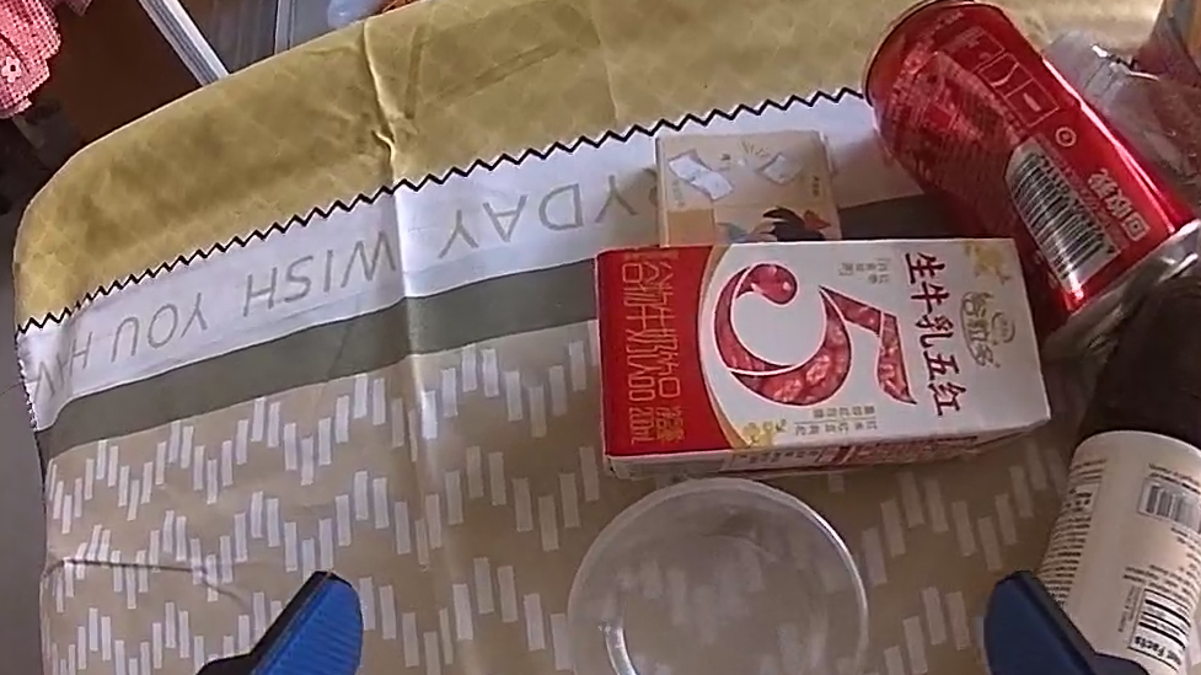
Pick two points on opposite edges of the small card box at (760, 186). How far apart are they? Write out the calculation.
Physical size ~ 5.7 cm
Opposite edges: (657, 191), (832, 183)
Size in the image = sqrt((832 - 657)**2 + (191 - 183)**2) = 175 px
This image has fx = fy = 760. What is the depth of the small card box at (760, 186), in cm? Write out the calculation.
Distance = focal length * physical size / size in the image = 760 * 5.7 / 175 = 24.8 cm
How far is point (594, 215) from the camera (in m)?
0.257
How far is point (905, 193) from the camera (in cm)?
24.9
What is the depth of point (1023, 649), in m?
0.094
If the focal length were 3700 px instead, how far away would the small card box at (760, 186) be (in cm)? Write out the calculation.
Distance = focal length * physical size / size in the image = 3700 * 5.7 / 175 = 120.5 cm
